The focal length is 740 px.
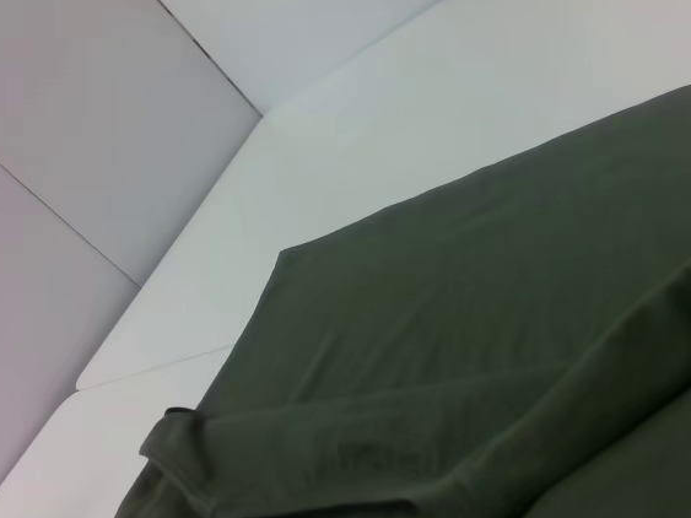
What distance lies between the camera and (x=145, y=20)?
45.58 inches

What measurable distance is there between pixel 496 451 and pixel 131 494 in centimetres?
37.5

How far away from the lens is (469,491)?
13.07 inches

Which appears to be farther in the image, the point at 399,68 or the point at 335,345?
the point at 399,68

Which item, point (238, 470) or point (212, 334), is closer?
point (238, 470)

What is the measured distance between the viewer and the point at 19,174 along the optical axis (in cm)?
96.5

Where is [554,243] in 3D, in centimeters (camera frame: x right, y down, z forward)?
(12.8, -0.9, 45.7)

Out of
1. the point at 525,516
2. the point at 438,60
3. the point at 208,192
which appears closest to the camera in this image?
the point at 525,516

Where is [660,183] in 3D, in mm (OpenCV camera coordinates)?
(180, -43, 429)

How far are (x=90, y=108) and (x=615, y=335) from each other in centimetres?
92.0

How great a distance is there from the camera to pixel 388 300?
1.793ft

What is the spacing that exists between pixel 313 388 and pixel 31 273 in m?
0.564

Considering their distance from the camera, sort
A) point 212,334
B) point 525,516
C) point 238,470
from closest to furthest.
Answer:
point 525,516, point 238,470, point 212,334

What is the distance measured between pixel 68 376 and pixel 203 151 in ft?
1.373

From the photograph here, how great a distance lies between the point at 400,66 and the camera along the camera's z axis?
948mm

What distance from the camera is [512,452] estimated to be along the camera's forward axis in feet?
1.055

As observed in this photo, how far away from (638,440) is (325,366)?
26.9 cm

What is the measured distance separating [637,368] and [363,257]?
13.45 inches

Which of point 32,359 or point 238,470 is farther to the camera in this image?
point 32,359

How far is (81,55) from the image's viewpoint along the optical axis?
3.503ft

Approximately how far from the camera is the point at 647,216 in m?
0.416

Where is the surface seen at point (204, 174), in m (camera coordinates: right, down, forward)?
(-0.225, -0.134, 1.184)

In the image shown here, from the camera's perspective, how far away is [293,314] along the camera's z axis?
25.42 inches
